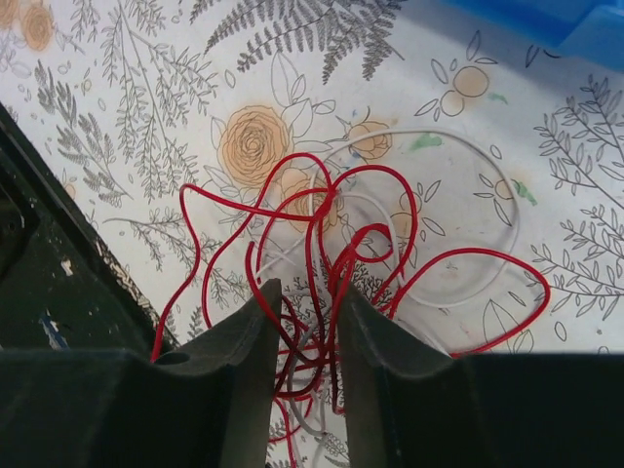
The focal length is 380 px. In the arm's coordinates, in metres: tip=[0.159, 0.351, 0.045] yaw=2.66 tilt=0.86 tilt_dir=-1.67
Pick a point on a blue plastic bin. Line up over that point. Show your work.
Blue plastic bin: pixel (586, 28)
Spot straight below the gripper: (335, 275)
Offset right in the picture ≈ 0.083 m
Offset up in the picture ≈ 0.076 m
Picture right, in the arm's axes = (cos(yaw), sin(yaw)) = (cos(2.66), sin(2.66)) = (-0.886, 0.463)
Picture up, in the arm's axes = (-sin(yaw), cos(yaw)) = (-0.463, -0.886)
Move = offset right * picture right + offset up * picture up = 0.083 * (-0.886, 0.463) + 0.076 * (-0.463, -0.886) = (-0.109, -0.029) m
Target = tip + move = (0.159, 0.351) + (-0.109, -0.029) = (0.050, 0.322) m
Length of the move = sqrt((-0.109)^2 + (-0.029)^2) = 0.113 m
Already lined up (within 0.02 m)? 0.113 >= 0.02, so no
